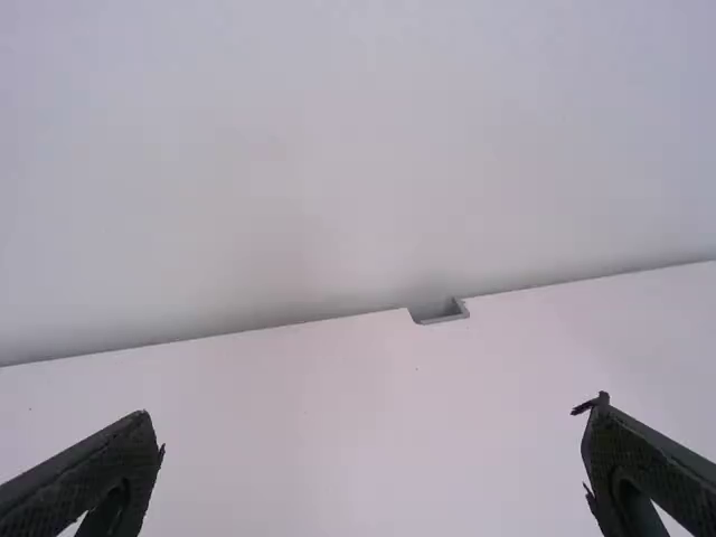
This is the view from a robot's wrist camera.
Fingertips to the small notch at column 440, row 312, what's the distance (centimetres)?
Answer: 43.7 centimetres
